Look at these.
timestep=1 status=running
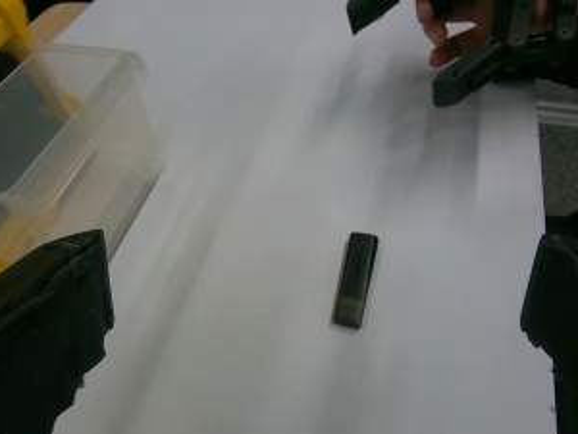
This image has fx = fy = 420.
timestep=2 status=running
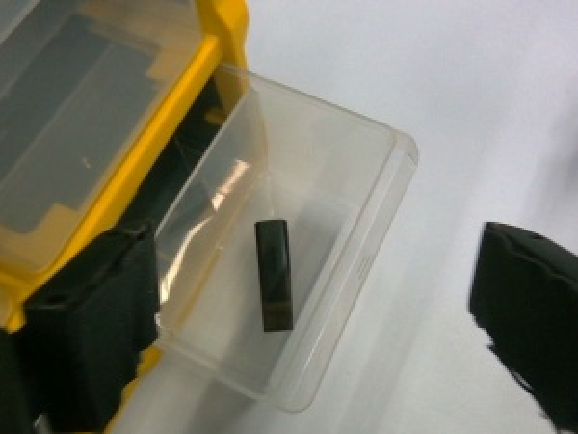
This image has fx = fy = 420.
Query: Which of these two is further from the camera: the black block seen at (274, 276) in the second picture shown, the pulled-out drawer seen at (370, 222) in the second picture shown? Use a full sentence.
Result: Comparing how far the black block seen at (274, 276) in the second picture shown and the pulled-out drawer seen at (370, 222) in the second picture shown are from the camera, the farther is the black block.
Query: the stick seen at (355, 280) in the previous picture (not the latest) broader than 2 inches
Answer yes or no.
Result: no
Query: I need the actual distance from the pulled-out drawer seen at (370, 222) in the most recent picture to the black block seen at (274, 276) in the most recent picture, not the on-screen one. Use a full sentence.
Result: The segment joining the pulled-out drawer seen at (370, 222) in the most recent picture and the black block seen at (274, 276) in the most recent picture has a length of 3.1 inches.
